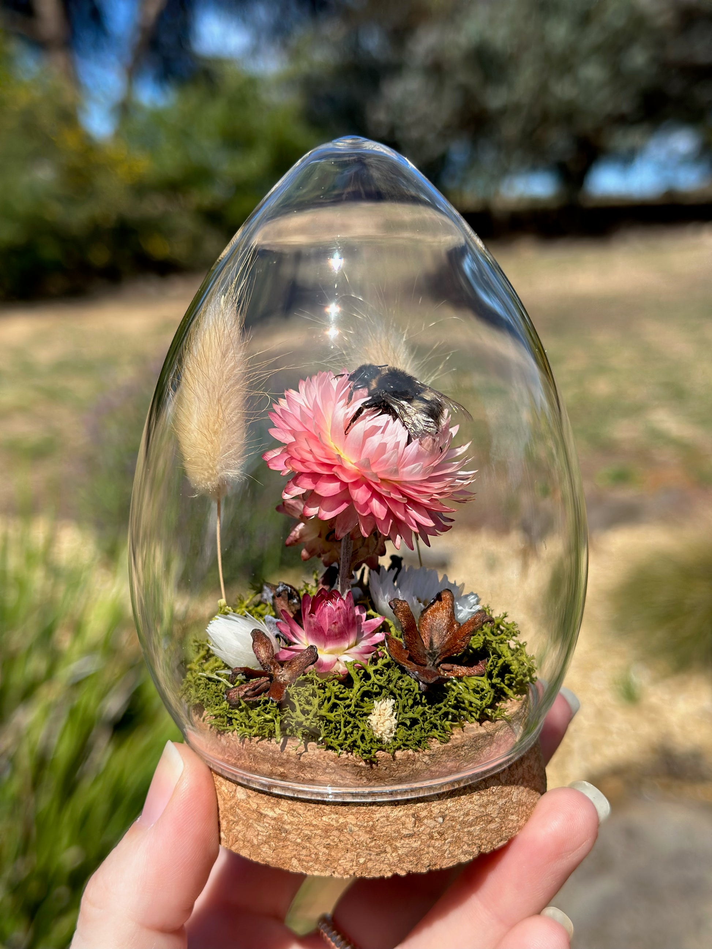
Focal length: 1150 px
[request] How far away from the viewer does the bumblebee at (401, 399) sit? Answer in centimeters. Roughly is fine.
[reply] 20
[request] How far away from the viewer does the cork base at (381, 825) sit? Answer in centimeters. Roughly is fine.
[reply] 19
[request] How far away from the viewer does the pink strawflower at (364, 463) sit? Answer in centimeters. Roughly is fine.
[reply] 19
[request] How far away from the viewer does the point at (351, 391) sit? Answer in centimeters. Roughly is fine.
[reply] 20
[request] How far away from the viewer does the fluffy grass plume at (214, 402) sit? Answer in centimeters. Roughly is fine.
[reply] 21
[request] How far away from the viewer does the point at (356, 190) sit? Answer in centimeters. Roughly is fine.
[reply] 21
